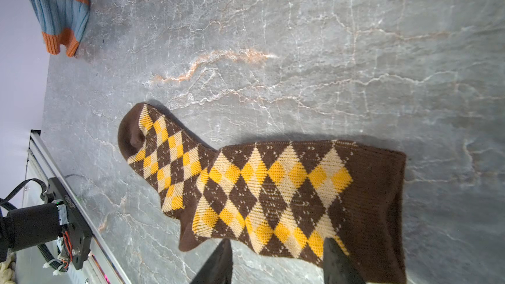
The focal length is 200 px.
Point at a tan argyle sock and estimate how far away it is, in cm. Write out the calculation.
Location: (277, 196)
Opposite edges: (254, 250), (274, 141)
Apparent size = √((274 - 254)² + (250 - 141)²) = 111 px
True size ≈ 7.6 cm
Distance from the camera = focal length × true size / apparent size = 200 × 7.6 / 111 = 13.7 cm
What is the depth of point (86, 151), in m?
0.330
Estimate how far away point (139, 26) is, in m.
0.251
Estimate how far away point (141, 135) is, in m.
0.227
